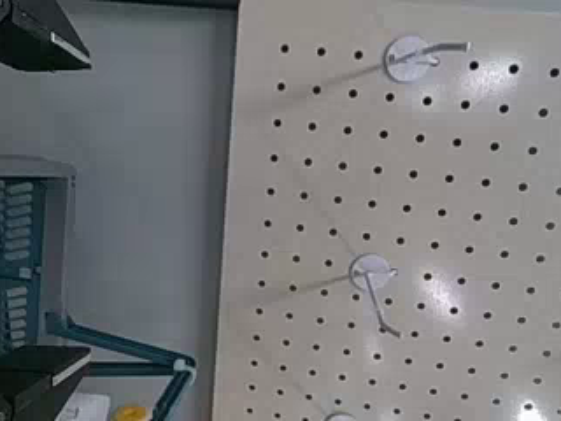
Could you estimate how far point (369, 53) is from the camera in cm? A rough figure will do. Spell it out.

Thirty centimetres.

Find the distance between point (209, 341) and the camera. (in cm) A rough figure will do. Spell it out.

Forty-one centimetres.

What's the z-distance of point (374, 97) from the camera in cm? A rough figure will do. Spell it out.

Thirty centimetres.

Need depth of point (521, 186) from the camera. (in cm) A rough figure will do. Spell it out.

Thirty-one centimetres.

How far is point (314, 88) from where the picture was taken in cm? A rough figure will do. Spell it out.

Thirty-one centimetres.

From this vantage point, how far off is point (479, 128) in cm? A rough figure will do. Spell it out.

Thirty centimetres.

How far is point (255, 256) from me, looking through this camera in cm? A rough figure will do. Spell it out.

Thirty-five centimetres.

